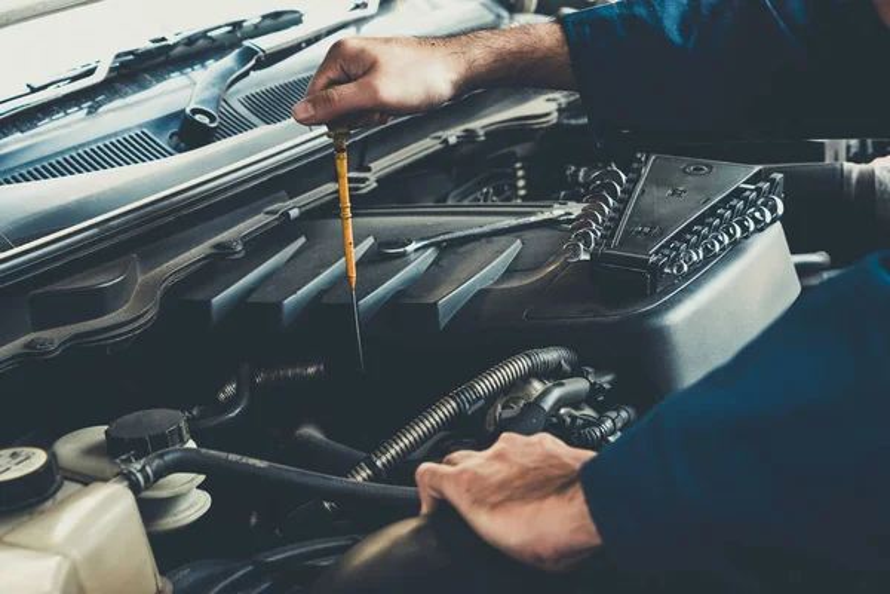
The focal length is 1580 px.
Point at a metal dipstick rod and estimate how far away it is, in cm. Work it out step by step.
Position in the image: (346, 229)
Edges: (337, 128), (361, 371)
Size in pixels = sqrt((361 - 337)**2 + (371 - 128)**2) = 244 px
Real size ~ 19.0 cm
Depth = focal length * real size / size in pixels = 1580 * 19.0 / 244 = 123.0 cm
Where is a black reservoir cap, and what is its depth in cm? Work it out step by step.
Position in the image: (146, 432)
Edges: (106, 441), (187, 423)
Size in pixels = sqrt((187 - 106)**2 + (441 - 423)**2) = 83 px
Real size ~ 5.5 cm
Depth = focal length * real size / size in pixels = 1580 * 5.5 / 83 = 104.7 cm
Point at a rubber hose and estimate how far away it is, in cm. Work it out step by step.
Position in the image: (264, 474)
Edges: (122, 471), (419, 498)
Size in pixels = sqrt((419 - 122)**2 + (498 - 471)**2) = 298 px
Real size ~ 19.8 cm
Depth = focal length * real size / size in pixels = 1580 * 19.8 / 298 = 105.0 cm
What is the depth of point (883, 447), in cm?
83.0
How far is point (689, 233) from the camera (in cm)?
126.8
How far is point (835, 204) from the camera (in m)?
1.61
